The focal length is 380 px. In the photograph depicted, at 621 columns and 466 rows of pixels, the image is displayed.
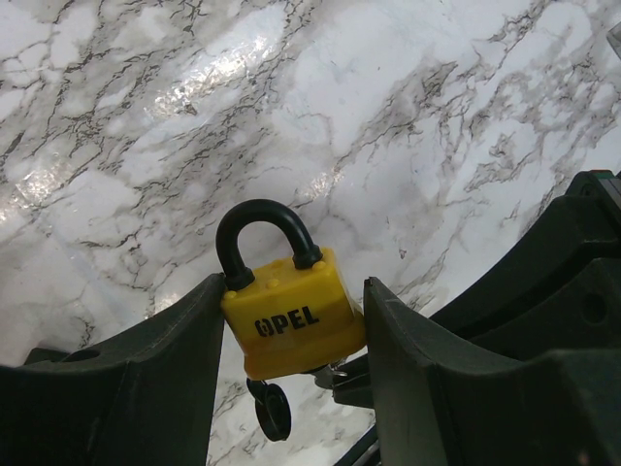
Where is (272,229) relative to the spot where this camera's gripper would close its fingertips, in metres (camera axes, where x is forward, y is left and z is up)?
(0.098, 0.020, 0.024)

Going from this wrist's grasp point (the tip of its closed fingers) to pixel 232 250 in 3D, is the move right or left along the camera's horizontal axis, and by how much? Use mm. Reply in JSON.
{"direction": "left", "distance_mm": 22}

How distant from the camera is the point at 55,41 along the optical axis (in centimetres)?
18.3

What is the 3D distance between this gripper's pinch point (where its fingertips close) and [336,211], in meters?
0.125

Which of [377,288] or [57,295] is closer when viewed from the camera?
[377,288]

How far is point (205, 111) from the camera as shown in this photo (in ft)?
0.715

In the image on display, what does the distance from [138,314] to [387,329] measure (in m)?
0.170

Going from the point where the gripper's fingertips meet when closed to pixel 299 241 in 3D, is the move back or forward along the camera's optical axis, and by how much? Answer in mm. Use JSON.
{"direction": "back", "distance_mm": 19}

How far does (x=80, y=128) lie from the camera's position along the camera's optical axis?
0.192m

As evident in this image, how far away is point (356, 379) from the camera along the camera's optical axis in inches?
6.36

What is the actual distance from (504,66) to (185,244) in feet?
0.965

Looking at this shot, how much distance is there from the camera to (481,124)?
1.037ft

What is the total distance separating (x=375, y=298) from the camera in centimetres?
12.0

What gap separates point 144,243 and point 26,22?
117 mm

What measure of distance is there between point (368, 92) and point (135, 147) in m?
0.156

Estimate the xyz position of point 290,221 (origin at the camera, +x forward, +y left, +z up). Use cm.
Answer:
(12.8, 0.8, 0.5)

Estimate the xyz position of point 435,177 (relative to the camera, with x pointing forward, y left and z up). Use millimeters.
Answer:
(302, -97, 48)

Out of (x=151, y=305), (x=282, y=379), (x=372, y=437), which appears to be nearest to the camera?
(x=151, y=305)

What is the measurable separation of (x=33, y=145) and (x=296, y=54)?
0.154 meters

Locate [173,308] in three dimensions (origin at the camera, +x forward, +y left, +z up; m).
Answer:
(0.108, 0.040, -0.020)

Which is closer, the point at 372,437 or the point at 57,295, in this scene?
the point at 57,295

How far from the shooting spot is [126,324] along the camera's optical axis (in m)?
0.216

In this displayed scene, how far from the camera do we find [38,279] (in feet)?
0.636

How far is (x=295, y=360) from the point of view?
0.136 meters

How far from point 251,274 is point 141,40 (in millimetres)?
149

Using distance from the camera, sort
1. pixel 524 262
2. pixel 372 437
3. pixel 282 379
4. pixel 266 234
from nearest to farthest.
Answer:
pixel 524 262, pixel 266 234, pixel 282 379, pixel 372 437

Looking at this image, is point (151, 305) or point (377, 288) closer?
point (377, 288)
